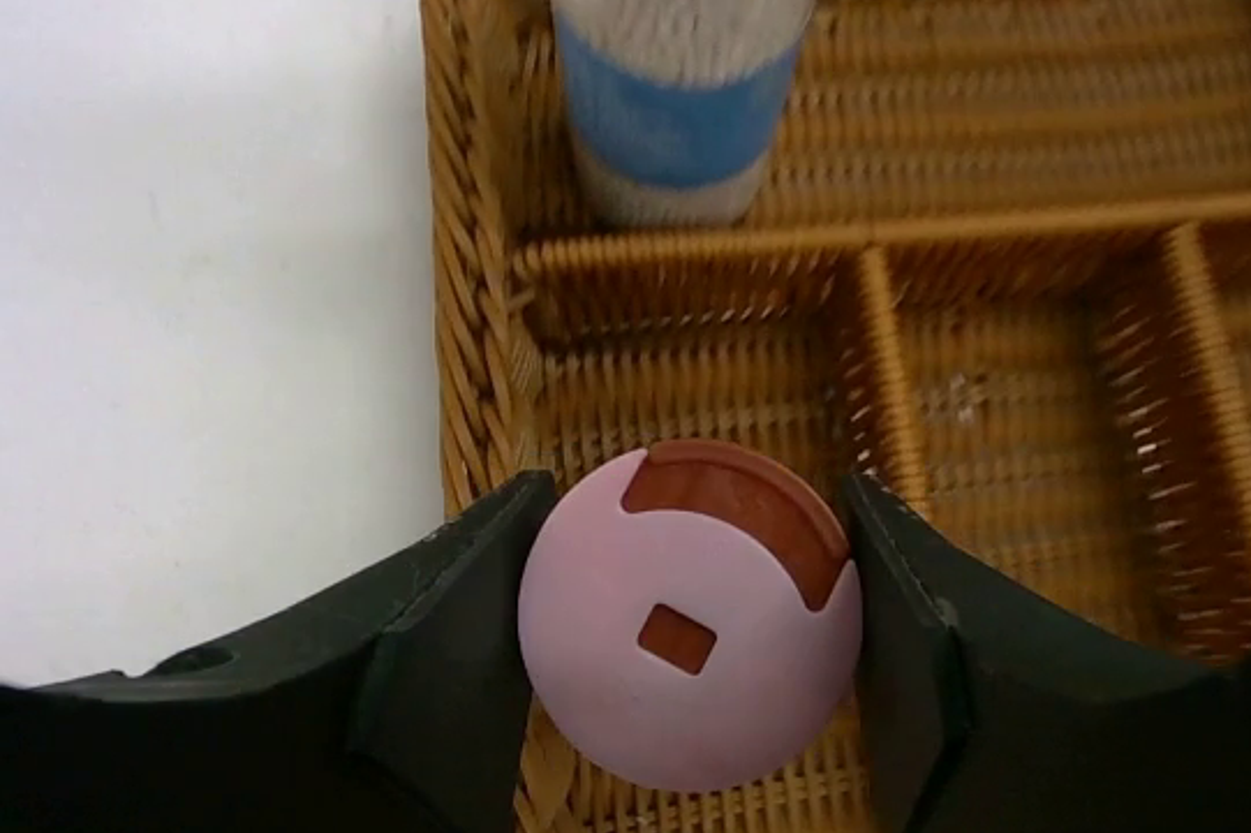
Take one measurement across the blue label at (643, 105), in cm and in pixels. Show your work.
Actual span ≈ 5.2 cm
Edges: (567, 96), (775, 122)
Apparent span = √((775 − 567)² + (122 − 96)²) = 210 px
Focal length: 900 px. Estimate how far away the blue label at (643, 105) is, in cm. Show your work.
Depth = focal length × actual span ÷ apparent span = 900 × 5.2 ÷ 210 = 22.3 cm
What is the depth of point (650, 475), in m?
0.121
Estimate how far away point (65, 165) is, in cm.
27.9
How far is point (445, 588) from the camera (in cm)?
9.3
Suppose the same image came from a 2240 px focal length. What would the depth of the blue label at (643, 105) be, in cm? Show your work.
Depth = focal length × actual span ÷ apparent span = 2240 × 5.2 ÷ 210 = 55.5 cm
